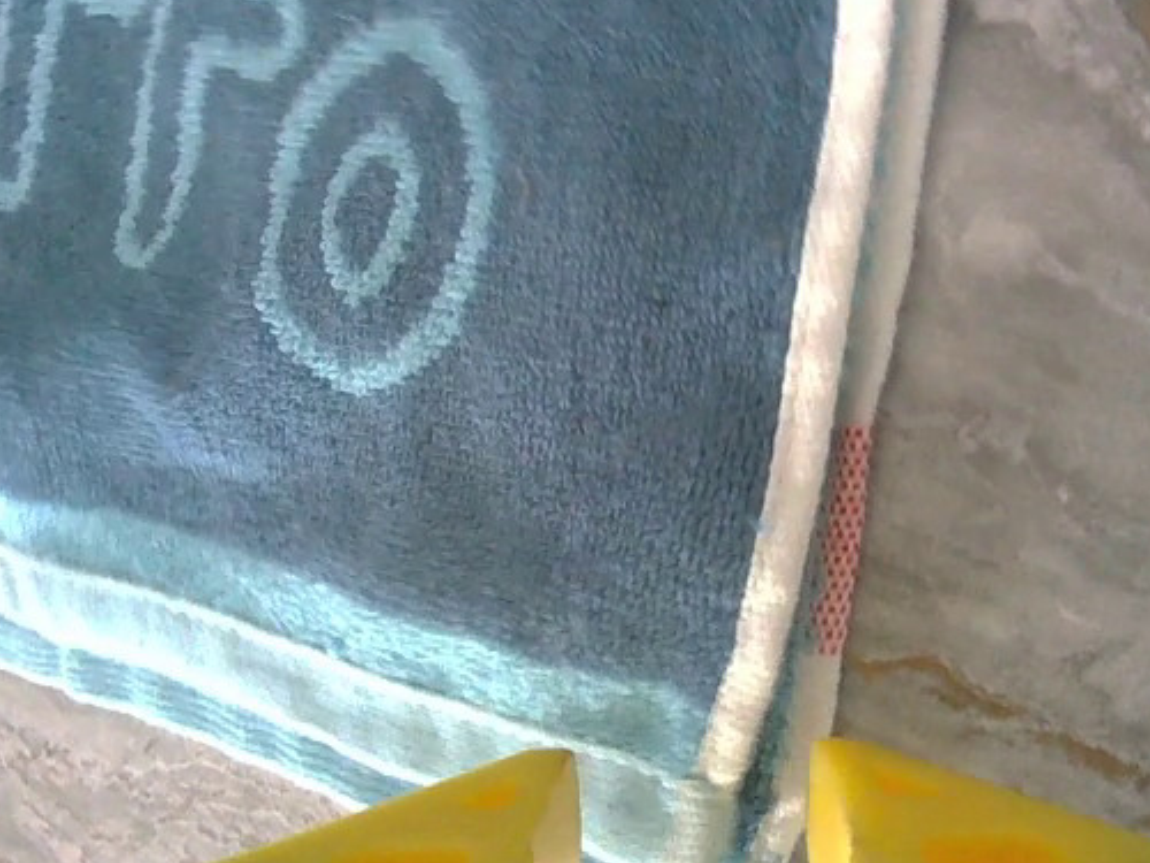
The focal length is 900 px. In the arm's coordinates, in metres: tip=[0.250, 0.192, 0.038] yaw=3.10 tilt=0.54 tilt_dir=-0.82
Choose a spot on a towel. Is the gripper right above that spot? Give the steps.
Towel: at (428, 263)
Spot straight below the gripper: (754, 722)
Gap right in the picture ≈ -0.042 m
Gap up in the picture ≈ 0.058 m
Picture right, in the arm's axes = (cos(yaw), sin(yaw)) = (cos(3.10), sin(3.10)) = (-0.999, 0.042)
Picture up, in the arm's axes = (-sin(yaw), cos(yaw)) = (-0.042, -0.999)
Move = gap right · picture right + gap up · picture up = -0.042 · (-0.999, 0.042) + 0.058 · (-0.042, -0.999) = (0.040, -0.060) m
Goal = tip + move = (0.250, 0.192) + (0.040, -0.060) = (0.290, 0.132) m
Distance to move = √(0.040² + (-0.060)²) = 0.072 m
Lined up (within 0.02 m)? 0.072 ≥ 0.02, so no
